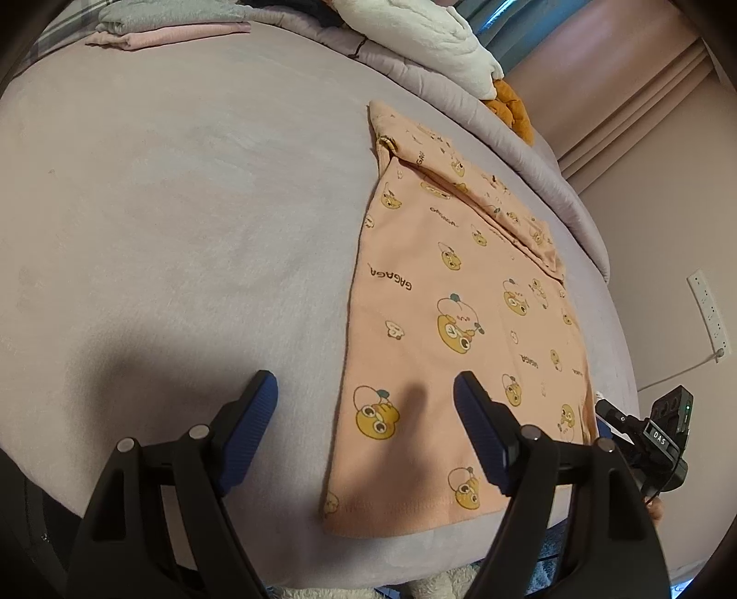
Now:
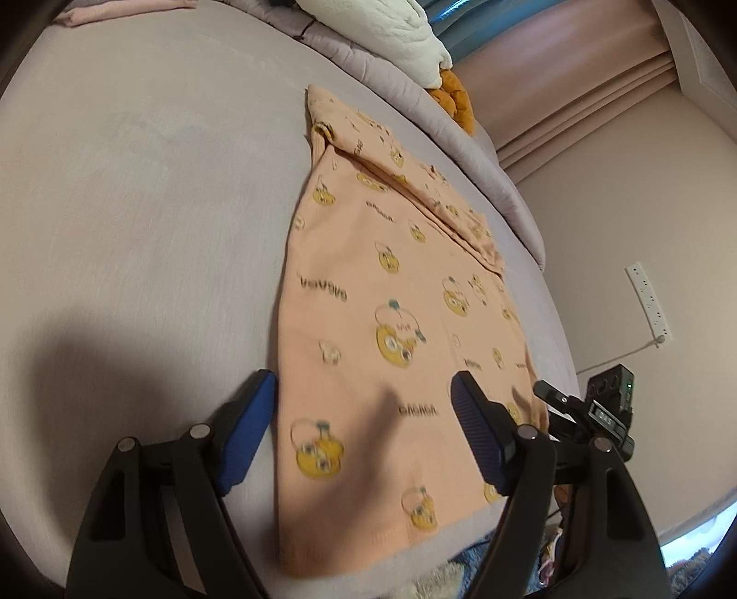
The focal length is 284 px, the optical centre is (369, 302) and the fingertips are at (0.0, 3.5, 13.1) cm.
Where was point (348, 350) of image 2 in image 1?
[411, 330]
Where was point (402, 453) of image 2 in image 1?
[454, 431]
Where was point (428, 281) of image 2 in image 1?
[488, 280]
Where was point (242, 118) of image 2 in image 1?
[314, 132]
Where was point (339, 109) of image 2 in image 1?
[400, 123]
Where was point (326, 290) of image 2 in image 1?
[393, 280]
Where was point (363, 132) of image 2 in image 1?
[424, 144]
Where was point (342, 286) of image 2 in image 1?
[407, 278]
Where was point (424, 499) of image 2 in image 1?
[470, 478]
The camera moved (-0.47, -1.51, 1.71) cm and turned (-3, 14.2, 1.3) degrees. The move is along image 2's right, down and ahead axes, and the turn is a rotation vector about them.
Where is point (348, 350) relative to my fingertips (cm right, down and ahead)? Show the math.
Same point in image 1: (411, 330)
Lens distortion: small
Corrected for the turn = (411, 330) rotated by (3, -14.2, -1.3) degrees = (341, 315)
Shift in y = 315 - 350 = -35 px
Pixels from centre = 315 - 302 = 13 px
Depth = (focal length × move down - pixels from centre × move ahead) / shift = (284 × (-1.51) - 13 × 1.71) / (-35) = (-428.84 - 22.23) / (-35) = -451.07 / (-35) = 12.9 cm
Right of the camera = (x - centre x) × depth / focal length = (348 - 369) × 12.9 / 284 = -1.0 cm
Down from the camera = (y - centre y) × depth / focal length = (350 - 302) × 12.9 / 284 = 2.2 cm
From the fingertips = (right, down, depth) - fingertips = (-1.0, 2.2, 12.9) - (0.0, 3.5, 13.1) = (-1.0, -1.3, -0.2) cm
Between the fingers? maybe
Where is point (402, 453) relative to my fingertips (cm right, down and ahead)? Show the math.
Same point in image 1: (454, 431)
Lens distortion: too large to triangulate
Depth ≈ 12.2 cm
Right of the camera ≈ 1.6 cm
Down from the camera ≈ 7.3 cm
From the fingertips = (right, down, depth) - fingertips = (1.6, 7.3, 12.2) - (0.0, 3.5, 13.1) = (1.6, 3.8, -0.9) cm
Between the fingers? no
